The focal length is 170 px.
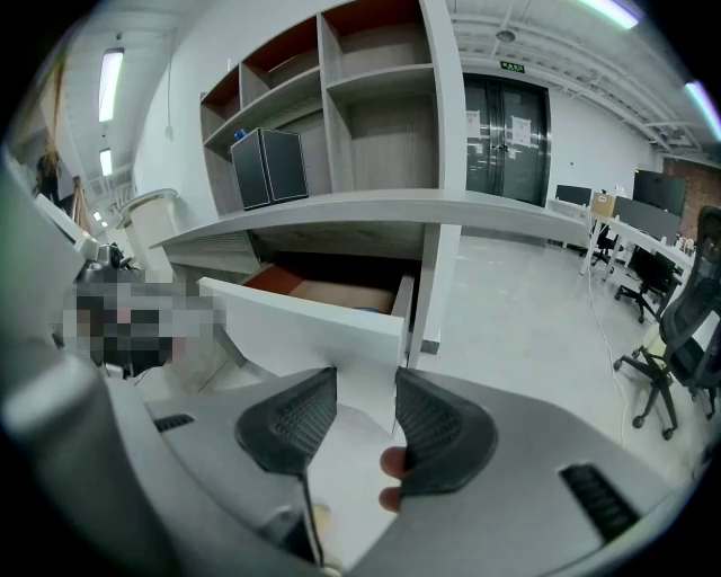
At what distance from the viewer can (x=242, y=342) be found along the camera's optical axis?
0.150 m

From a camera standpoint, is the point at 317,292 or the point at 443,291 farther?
the point at 443,291

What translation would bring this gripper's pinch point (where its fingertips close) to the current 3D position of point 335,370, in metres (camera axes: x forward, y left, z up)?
(-0.001, 0.012, -0.002)

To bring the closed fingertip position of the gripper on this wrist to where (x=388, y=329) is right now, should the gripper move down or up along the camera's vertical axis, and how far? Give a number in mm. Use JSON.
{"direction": "up", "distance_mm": 31}

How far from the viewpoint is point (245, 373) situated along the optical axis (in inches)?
28.45

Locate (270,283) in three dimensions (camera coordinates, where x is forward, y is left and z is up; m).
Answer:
(0.199, 0.117, 0.006)

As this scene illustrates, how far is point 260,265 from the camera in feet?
0.677

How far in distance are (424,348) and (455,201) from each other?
81.0cm

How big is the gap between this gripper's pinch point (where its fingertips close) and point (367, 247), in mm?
106

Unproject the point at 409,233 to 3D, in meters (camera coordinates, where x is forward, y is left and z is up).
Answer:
(0.132, -0.037, 0.044)

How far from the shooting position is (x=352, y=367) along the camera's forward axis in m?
0.108

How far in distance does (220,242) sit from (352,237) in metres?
0.222

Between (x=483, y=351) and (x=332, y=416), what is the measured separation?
0.925 m

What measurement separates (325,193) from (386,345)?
0.572 metres

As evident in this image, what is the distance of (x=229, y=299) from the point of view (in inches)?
5.02

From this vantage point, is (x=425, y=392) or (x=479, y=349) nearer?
(x=425, y=392)

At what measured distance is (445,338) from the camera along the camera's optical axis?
2.745 ft

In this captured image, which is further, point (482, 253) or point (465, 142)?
point (482, 253)

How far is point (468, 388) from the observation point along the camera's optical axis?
67 millimetres

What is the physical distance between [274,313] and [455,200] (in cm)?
12.8

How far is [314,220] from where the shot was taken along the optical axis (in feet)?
0.313

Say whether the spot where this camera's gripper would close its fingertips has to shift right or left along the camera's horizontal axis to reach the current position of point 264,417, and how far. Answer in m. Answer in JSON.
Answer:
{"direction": "left", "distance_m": 0.030}

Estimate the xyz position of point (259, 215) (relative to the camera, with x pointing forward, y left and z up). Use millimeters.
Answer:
(109, 77, 53)

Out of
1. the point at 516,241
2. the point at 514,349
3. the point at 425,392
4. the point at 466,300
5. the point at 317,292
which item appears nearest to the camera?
the point at 425,392

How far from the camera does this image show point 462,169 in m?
0.360

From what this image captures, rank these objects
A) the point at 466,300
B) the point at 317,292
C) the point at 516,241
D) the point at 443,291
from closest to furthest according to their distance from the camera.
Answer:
the point at 317,292 → the point at 443,291 → the point at 466,300 → the point at 516,241

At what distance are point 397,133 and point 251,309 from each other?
1.742 feet
